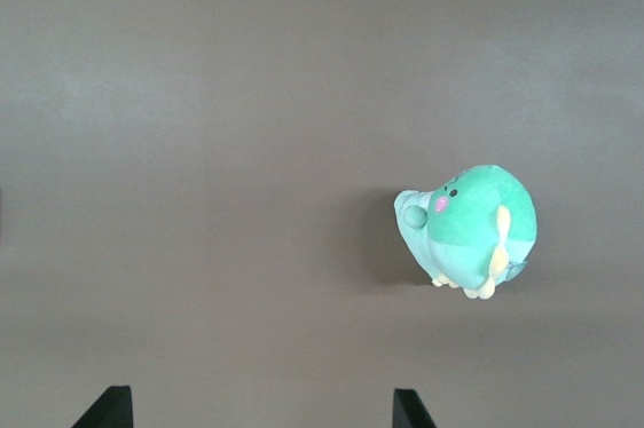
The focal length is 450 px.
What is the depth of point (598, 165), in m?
0.58
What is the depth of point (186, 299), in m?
0.61
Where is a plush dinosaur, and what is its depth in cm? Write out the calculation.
Position in the image: (470, 230)
Edges: (453, 179), (492, 293)
Size in pixels = √((492 - 453)² + (293 - 179)²) = 120 px
Actual size ≈ 11.8 cm
Depth = focal length × actual size / size in pixels = 450 × 11.8 / 120 = 44.2 cm
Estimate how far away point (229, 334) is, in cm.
62.0
